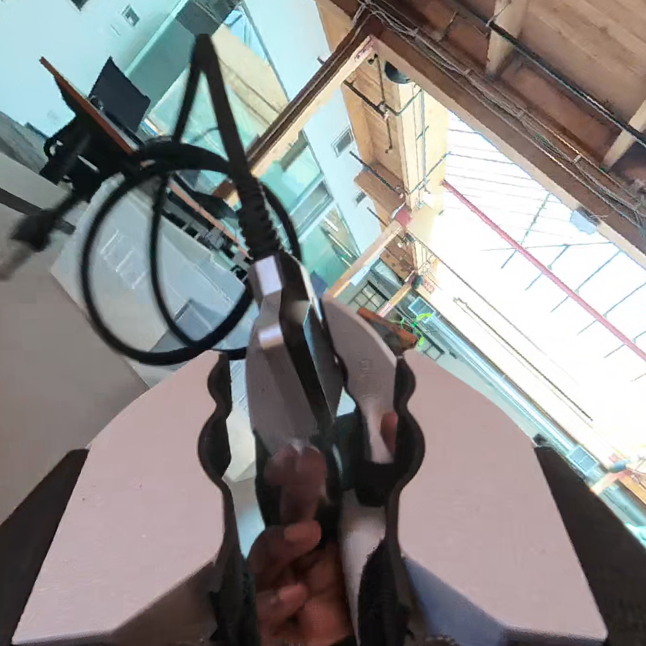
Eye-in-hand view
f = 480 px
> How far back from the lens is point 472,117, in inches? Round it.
180 in
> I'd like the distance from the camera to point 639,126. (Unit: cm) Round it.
357 cm
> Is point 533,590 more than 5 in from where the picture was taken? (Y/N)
N
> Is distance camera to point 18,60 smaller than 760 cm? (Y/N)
Y
